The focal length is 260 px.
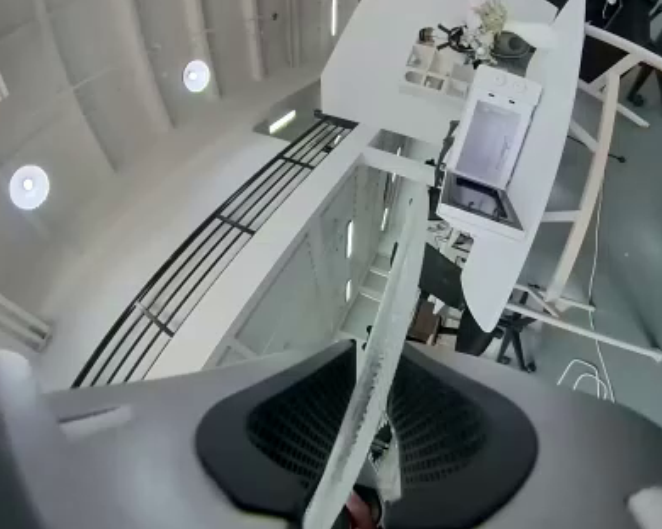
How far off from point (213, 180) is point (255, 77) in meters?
3.74

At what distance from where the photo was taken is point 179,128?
4.68m

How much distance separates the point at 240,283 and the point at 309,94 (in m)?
5.61

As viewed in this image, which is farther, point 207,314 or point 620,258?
point 207,314

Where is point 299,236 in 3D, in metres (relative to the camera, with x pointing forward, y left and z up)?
(3.475, 0.427, 0.370)

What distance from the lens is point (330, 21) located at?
5.45 meters

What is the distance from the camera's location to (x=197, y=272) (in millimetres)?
3259

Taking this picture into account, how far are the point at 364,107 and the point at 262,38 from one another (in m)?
3.55

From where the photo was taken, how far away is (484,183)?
806mm

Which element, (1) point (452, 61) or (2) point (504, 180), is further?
(1) point (452, 61)

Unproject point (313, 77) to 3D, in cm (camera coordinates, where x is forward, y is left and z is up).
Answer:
(597.9, 67.5, 505.9)

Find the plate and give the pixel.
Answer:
[365, 390]

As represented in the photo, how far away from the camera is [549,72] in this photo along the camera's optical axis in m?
0.53

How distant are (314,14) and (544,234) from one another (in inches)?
319.49

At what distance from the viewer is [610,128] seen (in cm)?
53.3

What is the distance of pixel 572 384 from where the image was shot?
0.93 meters

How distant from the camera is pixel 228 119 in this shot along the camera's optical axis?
4.91 m

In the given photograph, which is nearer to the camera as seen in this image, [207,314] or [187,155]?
[207,314]
